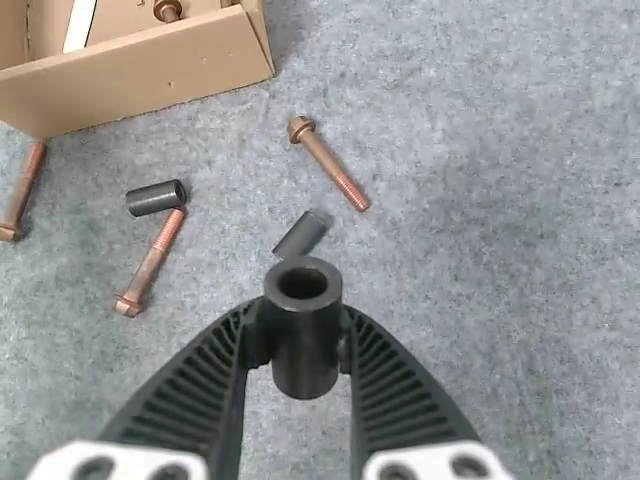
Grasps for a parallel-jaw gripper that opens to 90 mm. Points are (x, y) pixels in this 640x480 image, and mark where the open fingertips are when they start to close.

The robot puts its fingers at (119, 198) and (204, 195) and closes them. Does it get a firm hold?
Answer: Yes

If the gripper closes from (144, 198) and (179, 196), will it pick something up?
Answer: No

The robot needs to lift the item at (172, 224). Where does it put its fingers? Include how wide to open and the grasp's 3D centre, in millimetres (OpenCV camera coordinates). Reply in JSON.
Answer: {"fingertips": [[134, 241], [180, 278]], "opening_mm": 42, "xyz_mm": [-113, 13, 297]}

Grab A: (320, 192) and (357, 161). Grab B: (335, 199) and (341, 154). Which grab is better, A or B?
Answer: A

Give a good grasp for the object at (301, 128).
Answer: [[311, 183], [348, 150]]

